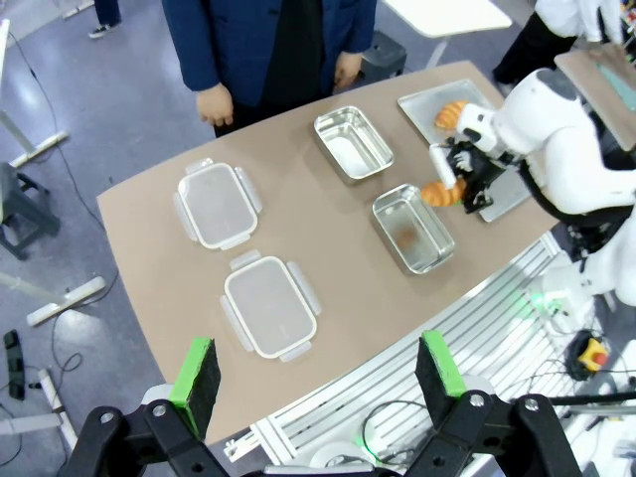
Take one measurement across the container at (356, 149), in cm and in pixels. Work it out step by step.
Actual size ≈ 17.9 cm
Edge pixels: (334, 111), (372, 174)
Size in pixels = √((372 − 334)² + (174 − 111)²) = 74 px
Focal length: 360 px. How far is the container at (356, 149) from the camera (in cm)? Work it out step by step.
Depth = focal length × actual size / size in pixels = 360 × 17.9 / 74 = 87.1 cm
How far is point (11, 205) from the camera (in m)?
1.206
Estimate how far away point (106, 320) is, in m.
1.468
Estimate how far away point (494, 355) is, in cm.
86.2
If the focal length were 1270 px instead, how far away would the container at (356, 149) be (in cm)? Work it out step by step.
Depth = focal length × actual size / size in pixels = 1270 × 17.9 / 74 = 307.2 cm
